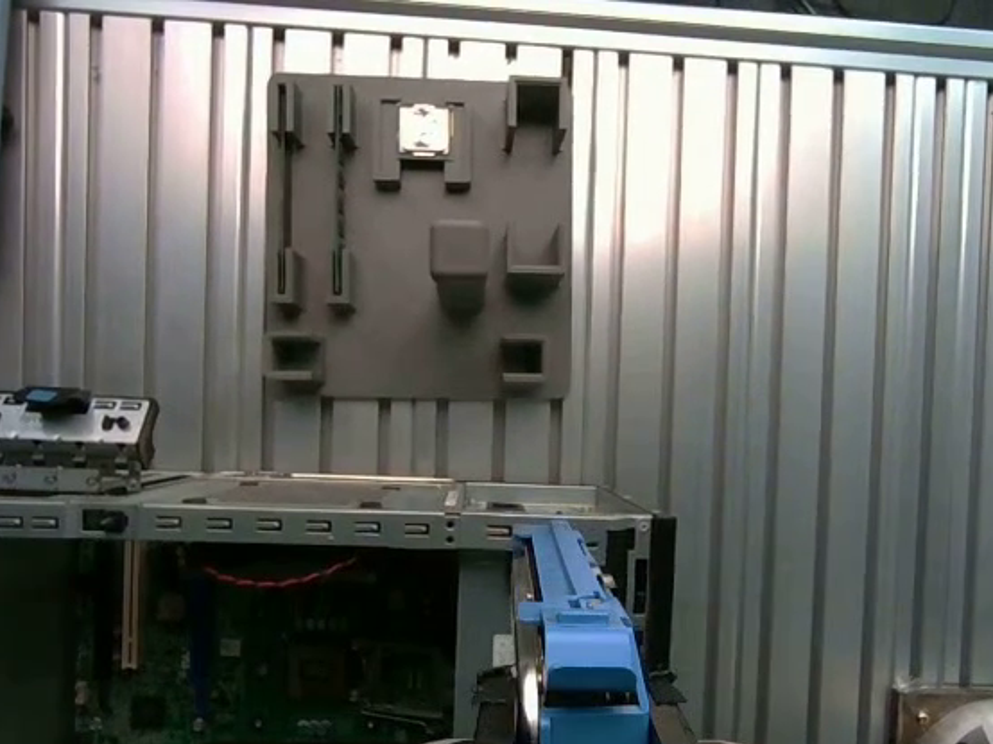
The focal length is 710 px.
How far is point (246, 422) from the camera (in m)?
0.48
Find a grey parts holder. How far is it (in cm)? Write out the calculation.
Pixel: (420, 192)
Edges: (418, 79), (418, 397)
Span in pixels = 397 - 79 = 318 px
Physical span ≈ 21.7 cm
Distance from the camera = focal length · physical span / span in pixels = 710 · 21.7 / 318 = 48.4 cm
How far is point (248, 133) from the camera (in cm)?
48.1
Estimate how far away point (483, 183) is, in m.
0.49
